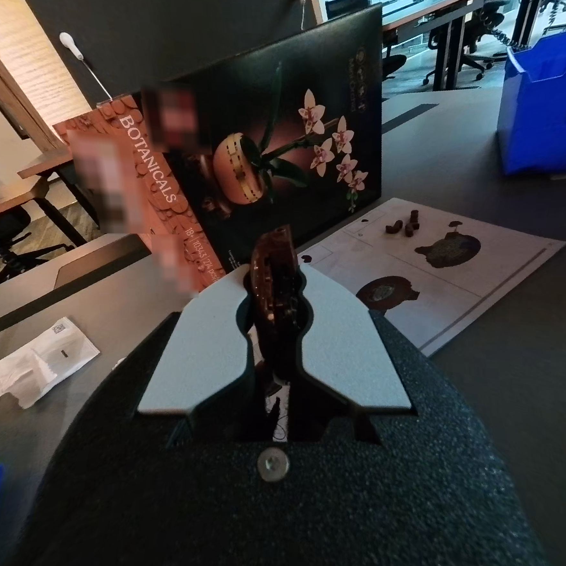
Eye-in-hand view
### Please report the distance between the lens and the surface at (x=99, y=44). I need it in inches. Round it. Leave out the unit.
10

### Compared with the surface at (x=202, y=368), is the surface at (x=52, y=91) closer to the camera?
no

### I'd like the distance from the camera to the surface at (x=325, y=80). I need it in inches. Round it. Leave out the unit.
10

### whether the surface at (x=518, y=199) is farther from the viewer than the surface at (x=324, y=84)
yes

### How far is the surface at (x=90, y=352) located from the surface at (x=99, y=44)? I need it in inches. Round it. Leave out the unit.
12

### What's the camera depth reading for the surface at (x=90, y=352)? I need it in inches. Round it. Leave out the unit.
11

